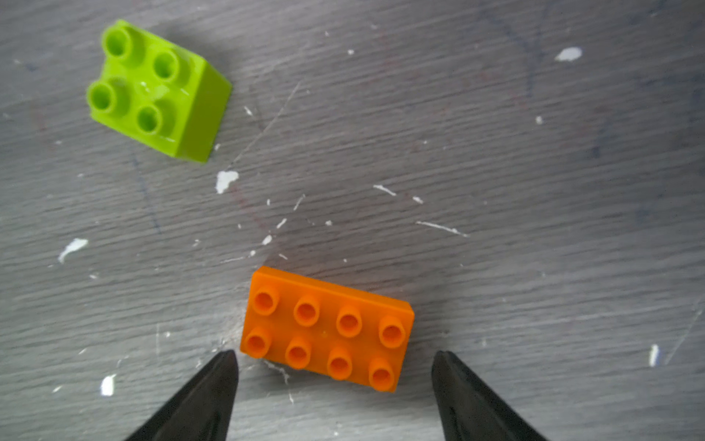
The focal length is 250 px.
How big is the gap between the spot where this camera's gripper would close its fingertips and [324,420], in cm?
3.3

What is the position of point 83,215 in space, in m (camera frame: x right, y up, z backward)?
(-0.109, 0.002, -0.104)

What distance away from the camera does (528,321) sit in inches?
3.81

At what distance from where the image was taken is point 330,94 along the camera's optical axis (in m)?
0.093

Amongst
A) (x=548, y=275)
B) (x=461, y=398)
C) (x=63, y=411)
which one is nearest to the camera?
(x=461, y=398)

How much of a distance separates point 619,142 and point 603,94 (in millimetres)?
17

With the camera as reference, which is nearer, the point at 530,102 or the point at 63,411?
the point at 530,102

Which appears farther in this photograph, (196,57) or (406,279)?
(406,279)

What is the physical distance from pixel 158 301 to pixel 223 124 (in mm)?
75

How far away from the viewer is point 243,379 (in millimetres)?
107

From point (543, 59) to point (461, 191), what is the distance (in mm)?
50

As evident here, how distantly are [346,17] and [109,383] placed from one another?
0.576ft

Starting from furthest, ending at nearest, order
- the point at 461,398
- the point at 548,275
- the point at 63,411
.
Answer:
the point at 63,411 → the point at 548,275 → the point at 461,398

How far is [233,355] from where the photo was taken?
0.094 metres

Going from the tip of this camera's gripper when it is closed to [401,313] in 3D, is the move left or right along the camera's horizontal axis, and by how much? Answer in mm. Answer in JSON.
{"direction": "right", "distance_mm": 21}

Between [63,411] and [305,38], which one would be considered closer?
[305,38]

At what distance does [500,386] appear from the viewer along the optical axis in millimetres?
100

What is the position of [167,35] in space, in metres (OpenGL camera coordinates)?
(-0.067, 0.066, -0.094)

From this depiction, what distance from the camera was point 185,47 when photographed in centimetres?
9.4

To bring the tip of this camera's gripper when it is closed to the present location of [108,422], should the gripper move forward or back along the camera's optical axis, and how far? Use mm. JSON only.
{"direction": "forward", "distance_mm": 19}

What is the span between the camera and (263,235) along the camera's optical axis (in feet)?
0.328

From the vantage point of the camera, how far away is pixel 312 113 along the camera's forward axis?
0.094 meters

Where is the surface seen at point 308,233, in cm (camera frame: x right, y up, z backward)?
(-1.3, -0.4, -9.9)

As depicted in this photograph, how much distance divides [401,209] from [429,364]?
0.199ft

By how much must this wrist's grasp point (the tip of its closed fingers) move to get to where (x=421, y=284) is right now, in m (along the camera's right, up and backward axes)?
(0.031, 0.027, -0.003)

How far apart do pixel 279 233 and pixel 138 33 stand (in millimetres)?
74

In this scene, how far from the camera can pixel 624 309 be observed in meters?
0.094
